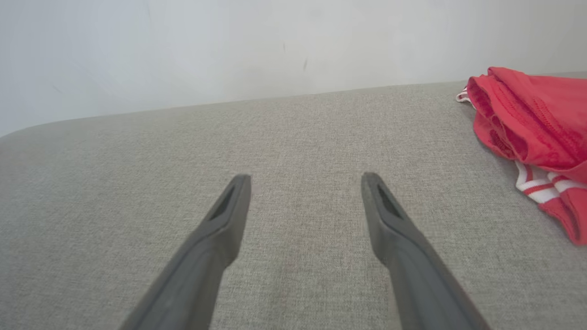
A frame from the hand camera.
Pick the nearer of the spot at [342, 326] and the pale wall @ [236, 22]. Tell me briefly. The spot at [342, 326] is nearer the lens.
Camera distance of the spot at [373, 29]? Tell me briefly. 45.5 centimeters, roughly.
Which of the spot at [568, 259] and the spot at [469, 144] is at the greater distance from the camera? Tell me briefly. The spot at [469, 144] is the farther one.
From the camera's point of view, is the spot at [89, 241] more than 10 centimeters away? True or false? True.
